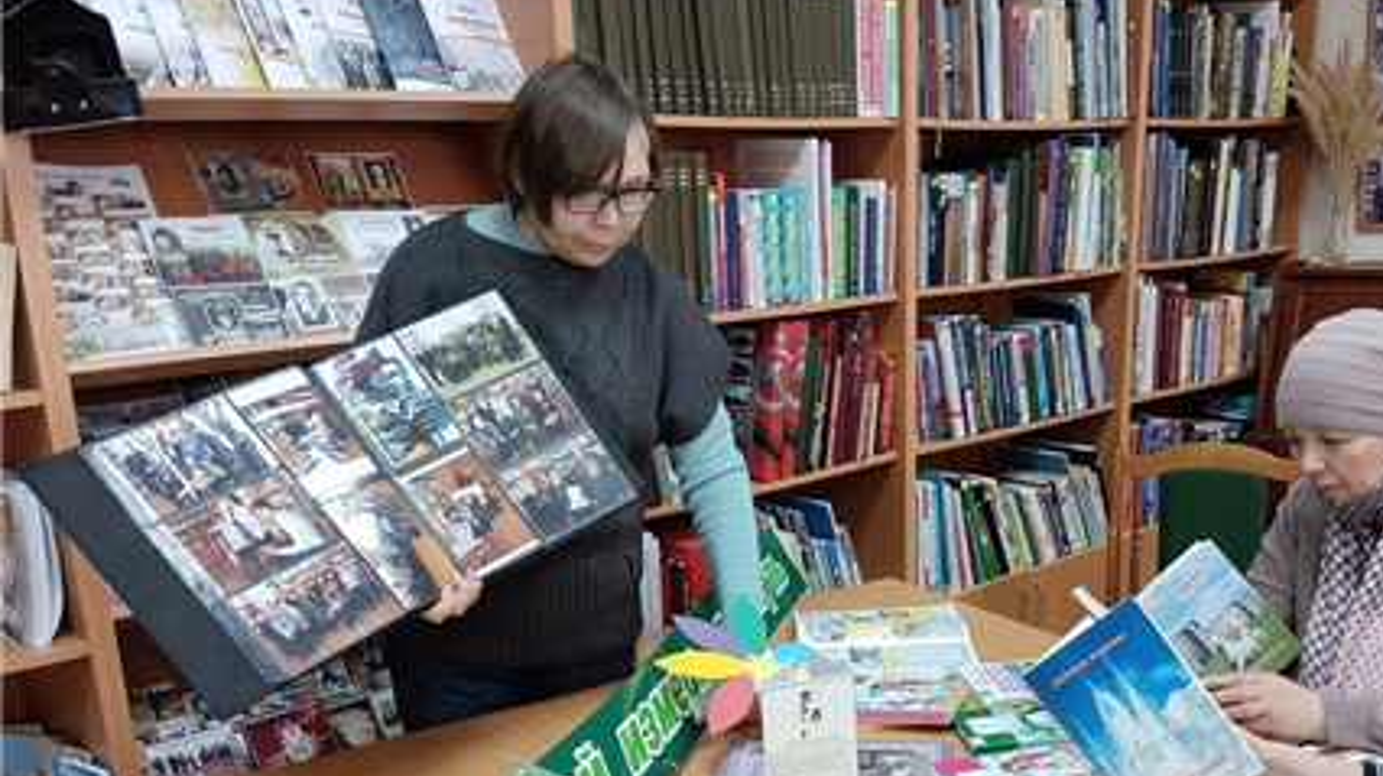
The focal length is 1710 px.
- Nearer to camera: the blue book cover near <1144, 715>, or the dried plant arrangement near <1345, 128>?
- The blue book cover is the nearer one.
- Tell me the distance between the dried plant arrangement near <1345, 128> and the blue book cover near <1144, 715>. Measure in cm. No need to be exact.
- Approximately 271cm.
